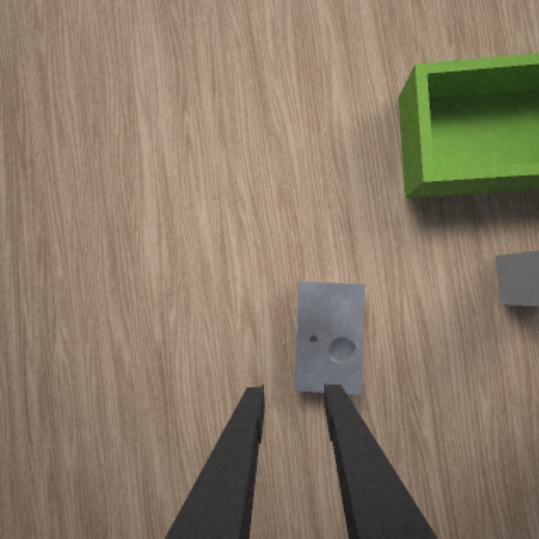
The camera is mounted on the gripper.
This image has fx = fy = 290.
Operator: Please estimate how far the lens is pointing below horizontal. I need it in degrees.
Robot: 82°.
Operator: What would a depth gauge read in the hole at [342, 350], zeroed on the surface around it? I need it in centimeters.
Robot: 0.9 centimeters.
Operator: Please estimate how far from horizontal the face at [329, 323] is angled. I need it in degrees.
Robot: 0°.
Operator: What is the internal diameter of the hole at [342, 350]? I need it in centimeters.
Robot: 2.2 centimeters.
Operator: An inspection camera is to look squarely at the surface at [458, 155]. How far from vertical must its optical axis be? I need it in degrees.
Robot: 0°.
